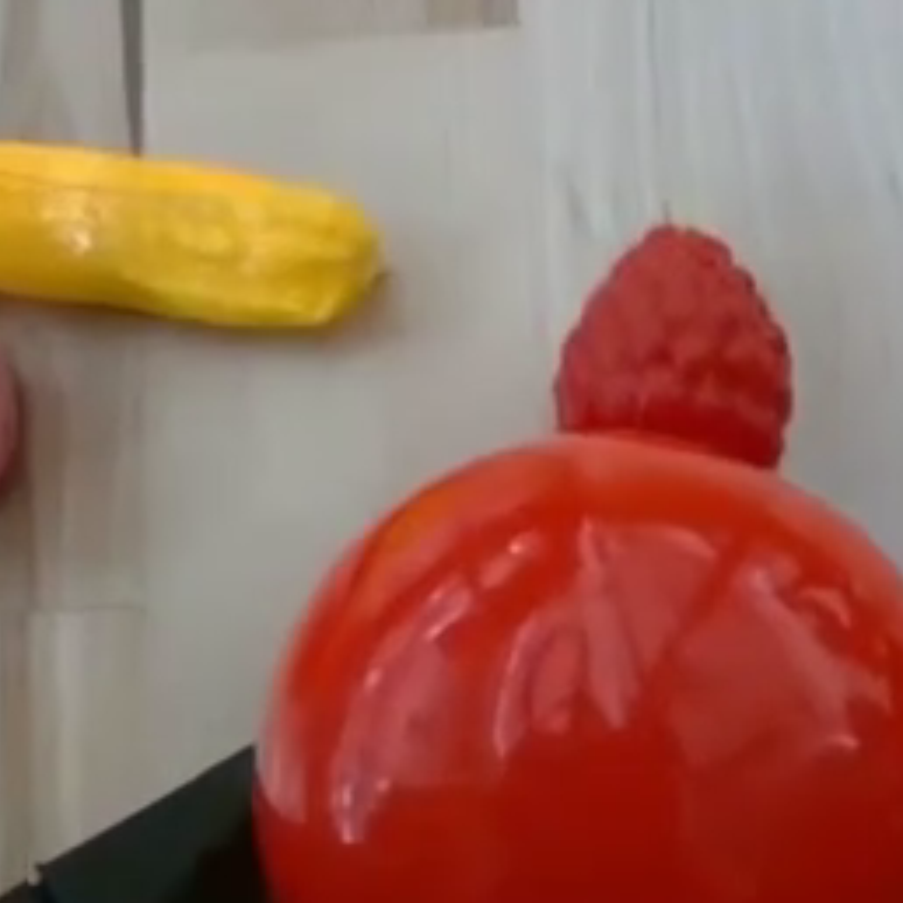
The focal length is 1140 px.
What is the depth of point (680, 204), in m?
0.125
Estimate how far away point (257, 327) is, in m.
0.121
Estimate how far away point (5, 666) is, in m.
0.121
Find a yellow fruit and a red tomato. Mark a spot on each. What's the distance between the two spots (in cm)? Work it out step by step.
Yellow fruit: at (190, 243), depth ≈ 11.6 cm
Red tomato: at (621, 754), depth ≈ 6.8 cm
Difference across the image ≈ 6.0 cm
Depth difference = 11.6 - 6.8 = 4.8 cm
Straight-line distance = sqrt(difference across the image^2 + depth difference^2) = sqrt(6.0^2 + 4.8^2) = 7.7 cm
